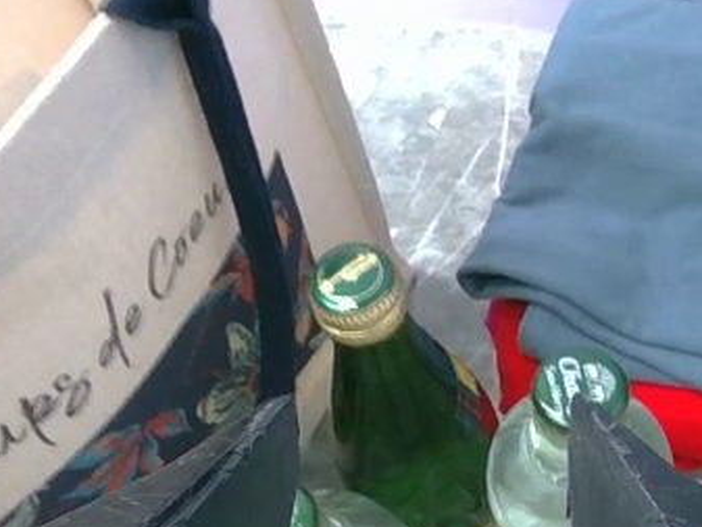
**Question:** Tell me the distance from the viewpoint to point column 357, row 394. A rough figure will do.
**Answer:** Close to 27 cm.

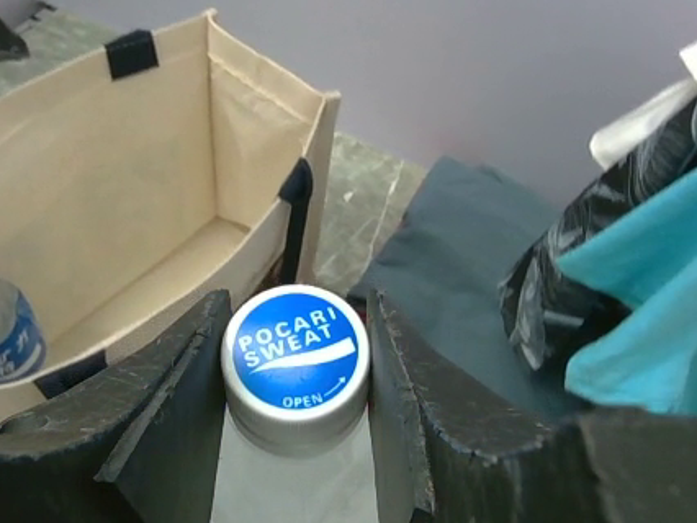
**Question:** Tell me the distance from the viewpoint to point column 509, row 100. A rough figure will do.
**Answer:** Close to 68 cm.

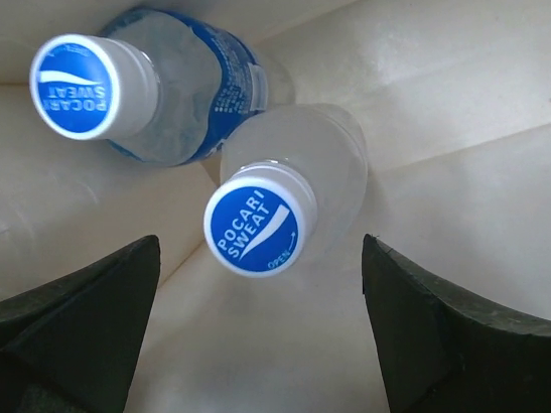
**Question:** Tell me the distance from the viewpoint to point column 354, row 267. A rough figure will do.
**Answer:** Close to 32 cm.

